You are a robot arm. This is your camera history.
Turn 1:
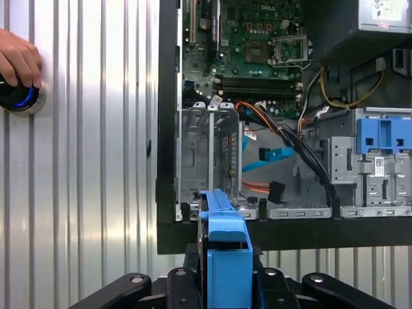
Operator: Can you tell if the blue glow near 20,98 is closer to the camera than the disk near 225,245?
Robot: No.
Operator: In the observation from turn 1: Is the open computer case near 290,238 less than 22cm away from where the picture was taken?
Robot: No.
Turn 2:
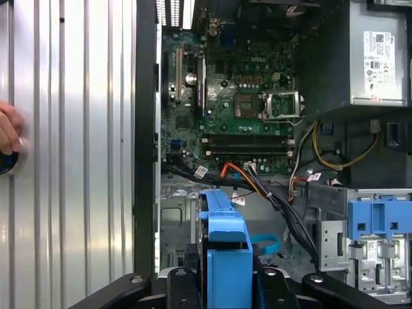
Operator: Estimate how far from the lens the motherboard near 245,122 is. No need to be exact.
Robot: 44cm.
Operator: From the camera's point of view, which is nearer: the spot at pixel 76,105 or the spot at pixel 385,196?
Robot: The spot at pixel 385,196.
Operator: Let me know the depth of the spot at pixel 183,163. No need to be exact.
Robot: 37cm.
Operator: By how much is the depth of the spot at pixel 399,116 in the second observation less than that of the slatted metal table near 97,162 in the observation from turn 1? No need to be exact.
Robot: 11cm.
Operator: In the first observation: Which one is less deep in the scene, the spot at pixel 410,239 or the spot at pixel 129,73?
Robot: The spot at pixel 410,239.
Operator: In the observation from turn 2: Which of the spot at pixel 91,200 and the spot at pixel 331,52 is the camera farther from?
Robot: The spot at pixel 91,200.
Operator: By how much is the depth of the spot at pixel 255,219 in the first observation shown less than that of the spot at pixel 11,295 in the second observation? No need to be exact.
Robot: 11cm.
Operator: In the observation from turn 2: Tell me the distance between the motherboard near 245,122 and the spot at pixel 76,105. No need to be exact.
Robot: 29cm.
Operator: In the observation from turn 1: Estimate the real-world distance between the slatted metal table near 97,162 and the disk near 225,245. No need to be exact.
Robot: 39cm.
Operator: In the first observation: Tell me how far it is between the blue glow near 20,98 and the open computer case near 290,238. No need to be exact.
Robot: 45cm.
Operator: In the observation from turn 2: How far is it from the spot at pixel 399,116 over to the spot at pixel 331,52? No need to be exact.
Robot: 13cm.
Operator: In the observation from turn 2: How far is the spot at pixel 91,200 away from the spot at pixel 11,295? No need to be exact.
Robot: 20cm.
